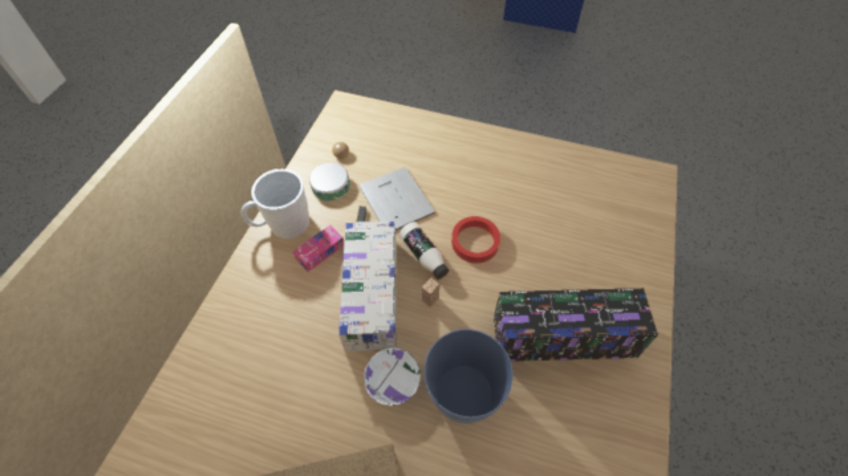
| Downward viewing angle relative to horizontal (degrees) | 58 degrees |
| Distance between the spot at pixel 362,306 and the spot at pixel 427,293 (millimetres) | 121 mm |
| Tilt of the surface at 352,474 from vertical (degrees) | 90 degrees |
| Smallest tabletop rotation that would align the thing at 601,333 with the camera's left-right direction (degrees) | 1 degree |
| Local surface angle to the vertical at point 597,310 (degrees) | 90 degrees |
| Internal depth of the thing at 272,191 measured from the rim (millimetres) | 109 mm |
